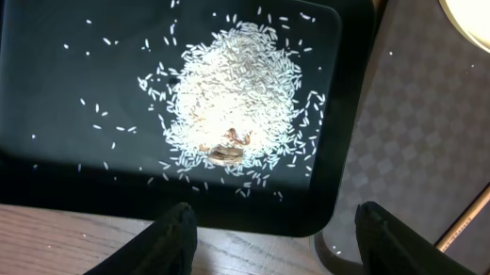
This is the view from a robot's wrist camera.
Operator: How big a vertical shift, in the gripper's frame, aims the gripper at the black tray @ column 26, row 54 (cm)? Use a full sentence.
Robot: The gripper's vertical error to the black tray, expressed in its own frame, is 1.3 cm up.
Operator: Does the black tray lie left or right of the jaws? Use a full sentence.
Robot: The black tray lies to the gripper's left.
Operator: Distance the end effector must still advance to draw level with the black tray (cm)? Use a full sentence.
Robot: The fingertips would draw level with the black tray after a forward move of 14.4 cm.
